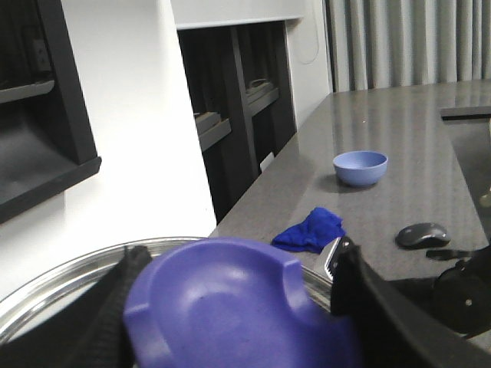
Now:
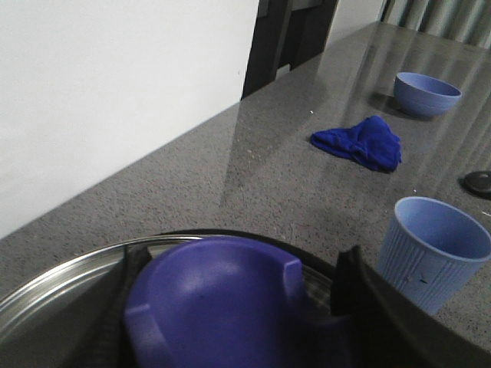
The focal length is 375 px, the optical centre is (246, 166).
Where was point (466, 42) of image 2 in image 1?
[413, 83]
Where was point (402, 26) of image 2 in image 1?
[353, 89]
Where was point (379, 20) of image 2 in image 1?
[332, 91]
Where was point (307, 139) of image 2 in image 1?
[271, 243]
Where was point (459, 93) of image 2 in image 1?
[385, 158]
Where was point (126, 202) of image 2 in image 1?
hidden
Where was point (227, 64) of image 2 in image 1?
[193, 210]
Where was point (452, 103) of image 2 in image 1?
[383, 169]
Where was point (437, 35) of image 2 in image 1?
[386, 86]
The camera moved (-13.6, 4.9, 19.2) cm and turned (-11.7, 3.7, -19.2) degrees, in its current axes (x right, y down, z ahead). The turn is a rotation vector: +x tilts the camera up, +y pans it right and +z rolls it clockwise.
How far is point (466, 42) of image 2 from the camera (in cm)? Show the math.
Match in image 1: (413, 83)
Lens distortion: small
Corrected for the turn = (413, 83) rotated by (11.7, -3.7, 19.2) degrees = (424, 62)
Parallax in x = 424 - 466 = -42 px
Pixels from centre = 424 - 246 = 178 px
Depth = (focal length × move right - pixels from centre × move ahead) / parallax = (375 × (-13.6) - 178 × 19.2) / (-42) = (-5100 - 3417.6) / (-42) = -8517.6 / (-42) = 202.8 cm
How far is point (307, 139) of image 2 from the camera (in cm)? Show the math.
Match in image 1: (271, 243)
Lens distortion: small
Corrected for the turn = (271, 243) rotated by (11.7, -3.7, 19.2) degrees = (233, 167)
Parallax in x = 233 - 307 = -74 px
Pixels from centre = 233 - 246 = -13 px
Depth = (focal length × move right - pixels from centre × move ahead) / parallax = (375 × (-13.6) - (-13) × 19.2) / (-74) = (-5100 - (-249.6)) / (-74) = -4850.4 / (-74) = 65.5 cm
